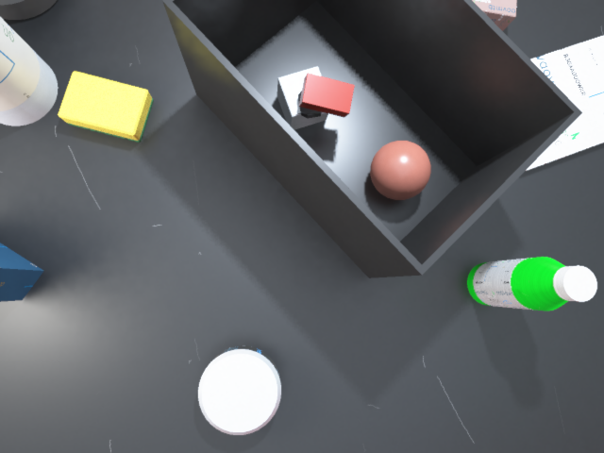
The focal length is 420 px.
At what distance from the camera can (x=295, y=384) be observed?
47.3cm

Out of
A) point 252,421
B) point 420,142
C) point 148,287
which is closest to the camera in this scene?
point 252,421

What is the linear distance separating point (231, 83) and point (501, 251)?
0.372 m

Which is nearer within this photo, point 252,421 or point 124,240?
point 252,421

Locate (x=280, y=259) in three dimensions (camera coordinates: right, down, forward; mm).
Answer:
(-25, 38, 490)

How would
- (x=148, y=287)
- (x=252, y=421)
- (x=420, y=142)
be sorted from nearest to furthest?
(x=252, y=421) < (x=148, y=287) < (x=420, y=142)

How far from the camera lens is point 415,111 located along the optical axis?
20.71 inches

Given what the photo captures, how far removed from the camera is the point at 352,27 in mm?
517

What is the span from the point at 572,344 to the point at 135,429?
50.9 cm

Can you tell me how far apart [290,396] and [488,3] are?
1.712 feet

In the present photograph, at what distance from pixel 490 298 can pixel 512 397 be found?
129mm

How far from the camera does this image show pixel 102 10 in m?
0.512

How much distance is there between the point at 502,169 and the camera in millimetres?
391

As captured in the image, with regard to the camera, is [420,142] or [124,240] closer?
[124,240]

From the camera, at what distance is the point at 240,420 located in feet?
1.409

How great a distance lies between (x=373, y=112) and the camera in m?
0.521

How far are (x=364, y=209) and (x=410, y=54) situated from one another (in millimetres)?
235

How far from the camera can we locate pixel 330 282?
49.1cm

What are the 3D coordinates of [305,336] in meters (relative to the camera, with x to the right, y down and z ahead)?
(0.004, 0.125, 0.481)

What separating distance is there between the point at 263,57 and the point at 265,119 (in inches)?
7.98

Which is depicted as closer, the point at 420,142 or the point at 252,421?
the point at 252,421

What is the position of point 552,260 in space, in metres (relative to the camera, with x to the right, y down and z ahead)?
(0.235, 0.032, 0.397)

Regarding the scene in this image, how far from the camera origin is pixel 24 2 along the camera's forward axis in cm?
47.5
